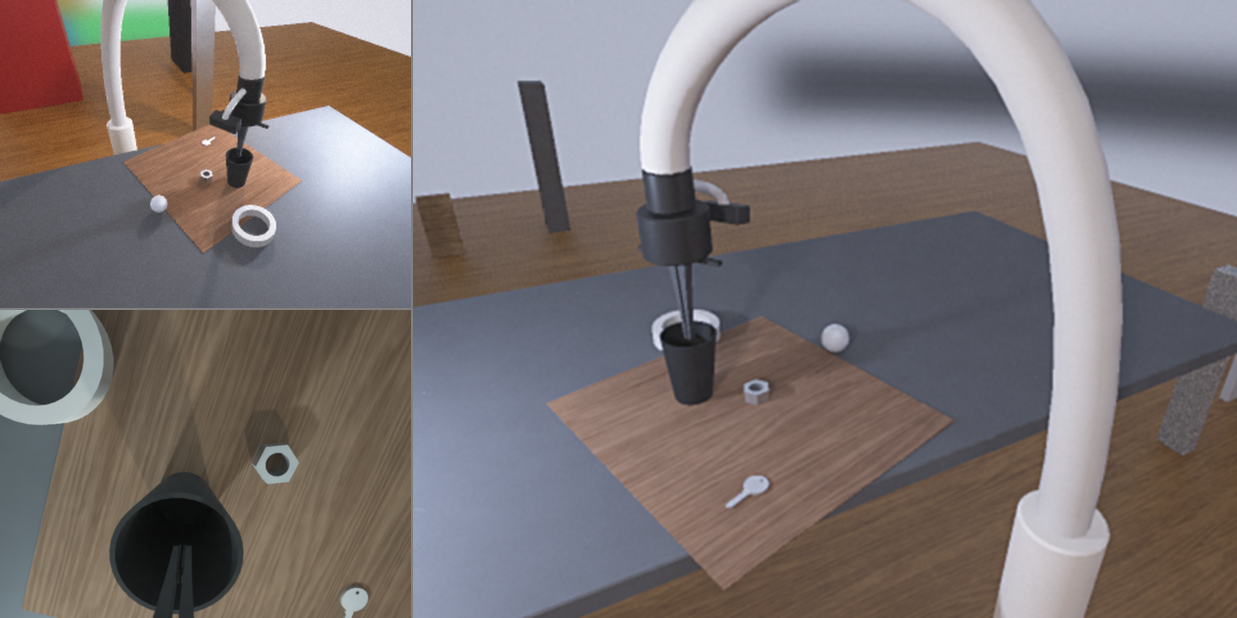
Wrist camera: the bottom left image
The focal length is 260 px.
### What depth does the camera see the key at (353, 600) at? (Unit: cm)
roughly 26.2 cm

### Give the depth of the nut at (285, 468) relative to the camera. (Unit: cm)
roughly 22.6 cm

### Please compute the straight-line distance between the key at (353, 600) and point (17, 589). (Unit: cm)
roughly 33.5 cm

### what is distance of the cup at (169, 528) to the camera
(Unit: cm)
roughly 22.5 cm

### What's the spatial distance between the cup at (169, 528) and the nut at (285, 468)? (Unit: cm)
roughly 11.4 cm

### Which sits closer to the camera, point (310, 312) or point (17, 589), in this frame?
point (310, 312)

